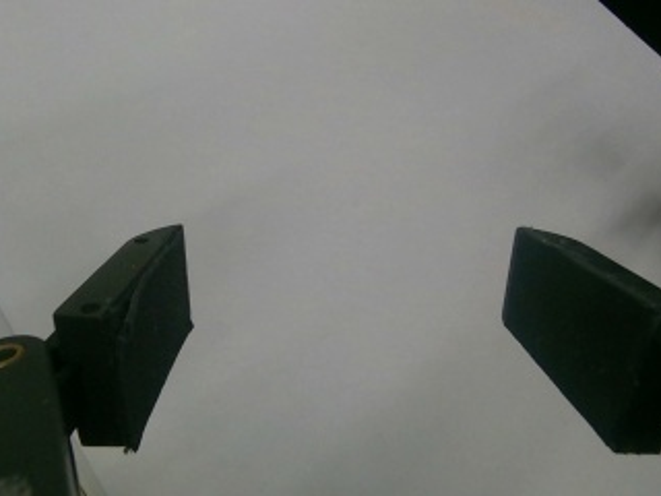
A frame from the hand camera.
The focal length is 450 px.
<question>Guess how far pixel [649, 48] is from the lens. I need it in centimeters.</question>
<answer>~46.1 centimetres</answer>
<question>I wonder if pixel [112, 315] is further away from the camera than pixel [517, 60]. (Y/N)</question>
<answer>N</answer>
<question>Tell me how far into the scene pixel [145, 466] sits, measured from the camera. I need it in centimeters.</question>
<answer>~17.4 centimetres</answer>
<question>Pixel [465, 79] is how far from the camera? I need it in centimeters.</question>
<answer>~34.8 centimetres</answer>
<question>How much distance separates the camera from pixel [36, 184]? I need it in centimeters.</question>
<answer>~20.5 centimetres</answer>
